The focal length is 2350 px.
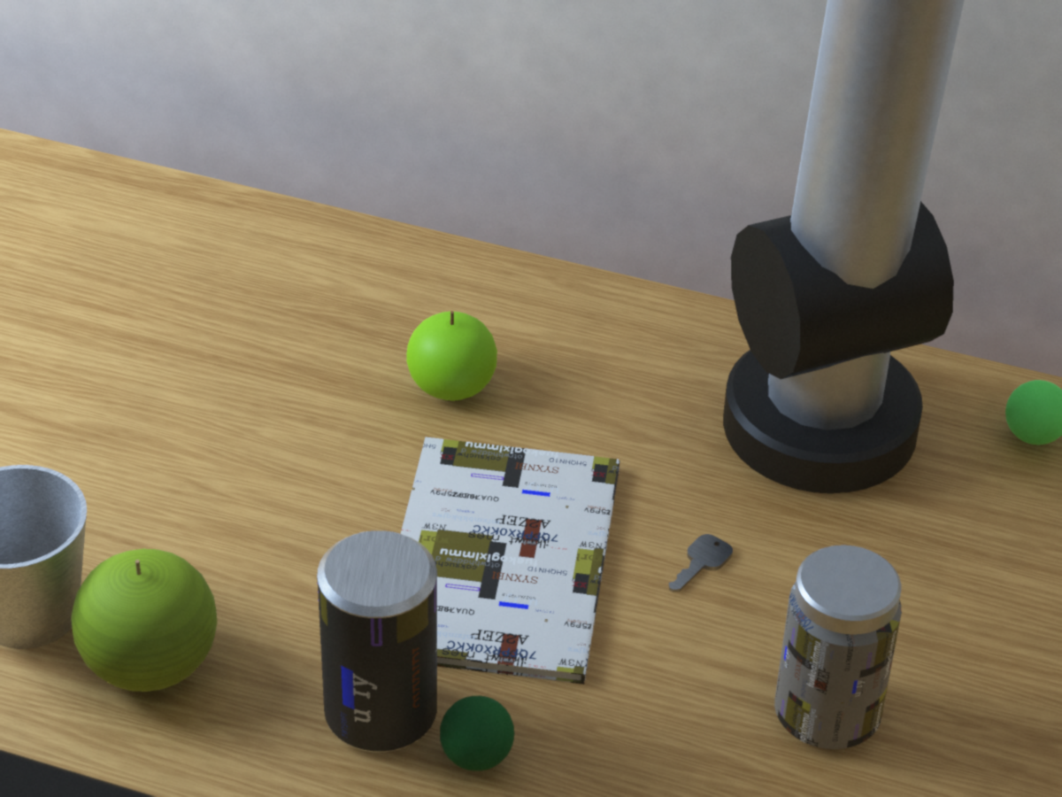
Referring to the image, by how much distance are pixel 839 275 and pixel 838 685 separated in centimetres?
26.1

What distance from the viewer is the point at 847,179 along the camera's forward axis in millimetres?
1380

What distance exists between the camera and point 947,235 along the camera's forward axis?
1.70 metres

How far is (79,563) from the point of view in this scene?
138.8 centimetres

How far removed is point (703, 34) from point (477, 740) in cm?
58.6

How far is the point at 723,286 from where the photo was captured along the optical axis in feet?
5.91

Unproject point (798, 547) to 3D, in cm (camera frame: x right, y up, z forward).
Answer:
(16.9, -9.4, 148.7)

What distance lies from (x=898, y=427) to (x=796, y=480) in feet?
0.25

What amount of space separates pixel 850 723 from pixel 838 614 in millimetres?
87

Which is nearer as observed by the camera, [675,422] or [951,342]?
[675,422]

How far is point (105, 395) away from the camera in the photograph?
1578 millimetres

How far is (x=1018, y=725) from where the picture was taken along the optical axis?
1.38m

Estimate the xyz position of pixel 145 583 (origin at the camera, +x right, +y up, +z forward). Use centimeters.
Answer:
(-22.0, -10.6, 134.5)

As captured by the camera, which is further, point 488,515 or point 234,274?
point 234,274

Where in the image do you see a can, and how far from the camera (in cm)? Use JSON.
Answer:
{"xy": [379, 640], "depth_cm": 128.7}

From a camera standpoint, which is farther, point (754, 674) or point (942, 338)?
point (942, 338)

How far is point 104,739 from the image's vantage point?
53.43 inches

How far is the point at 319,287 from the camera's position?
166.8 cm
